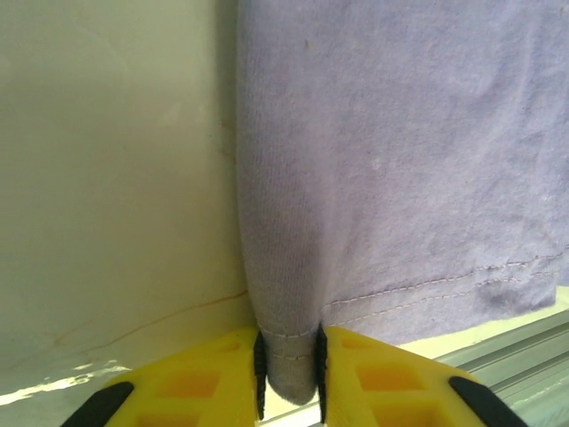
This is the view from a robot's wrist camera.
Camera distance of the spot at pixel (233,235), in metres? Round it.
0.08m

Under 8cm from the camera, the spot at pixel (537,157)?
no

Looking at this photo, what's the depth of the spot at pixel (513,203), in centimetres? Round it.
12cm

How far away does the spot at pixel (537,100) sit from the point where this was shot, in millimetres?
107mm

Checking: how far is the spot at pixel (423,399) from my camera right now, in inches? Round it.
2in

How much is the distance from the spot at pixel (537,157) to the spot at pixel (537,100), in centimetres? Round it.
2cm

